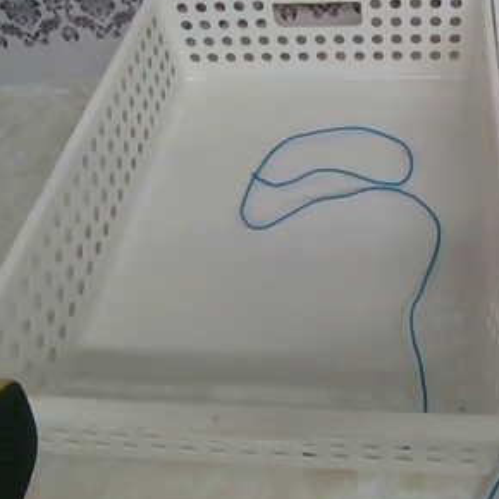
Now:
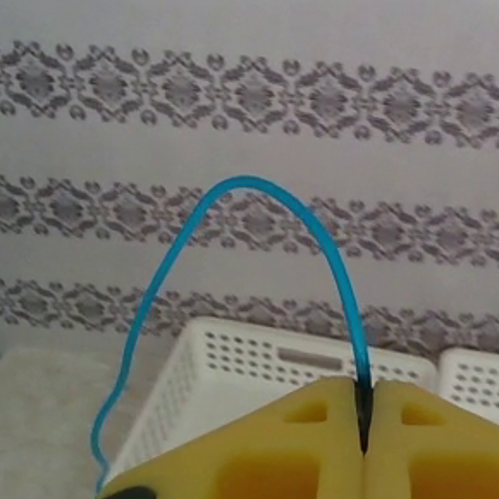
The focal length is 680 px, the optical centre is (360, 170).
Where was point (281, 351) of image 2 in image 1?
[279, 11]
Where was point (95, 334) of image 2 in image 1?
[38, 49]
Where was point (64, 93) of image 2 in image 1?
out of view
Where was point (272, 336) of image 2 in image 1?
out of view
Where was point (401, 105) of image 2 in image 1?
out of view
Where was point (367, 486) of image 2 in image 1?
on the gripper
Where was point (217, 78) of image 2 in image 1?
out of view
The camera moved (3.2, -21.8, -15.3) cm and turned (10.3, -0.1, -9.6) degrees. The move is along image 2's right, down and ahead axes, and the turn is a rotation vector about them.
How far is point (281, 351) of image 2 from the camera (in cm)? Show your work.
Same point in image 1: (279, 11)
Lens distortion: small
Corrected for the turn = (279, 11) rotated by (-10.3, 0.1, 9.6) degrees = (299, 125)
Parallax in y = 125 - 351 = -226 px
Pixels from centre = 125 - 170 = -45 px
Depth = (focal length * move down - pixels from centre * move ahead) / parallax = (680 * (-21.8) - (-45) * (-15.3)) / (-226) = (-14824 - 688.5) / (-226) = -15512.5 / (-226) = 68.6 cm
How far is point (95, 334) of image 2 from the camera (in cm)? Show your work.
Same point in image 1: (38, 49)
Lens distortion: small
Corrected for the turn = (38, 49) rotated by (-10.3, 0.1, 9.6) degrees = (61, 122)
Parallax in y = 122 - 334 = -212 px
Pixels from centre = 122 - 170 = -48 px
Depth = (focal length * move down - pixels from centre * move ahead) / parallax = (680 * (-21.8) - (-48) * (-15.3)) / (-212) = (-14824 - 734.4) / (-212) = -15558.4 / (-212) = 73.4 cm
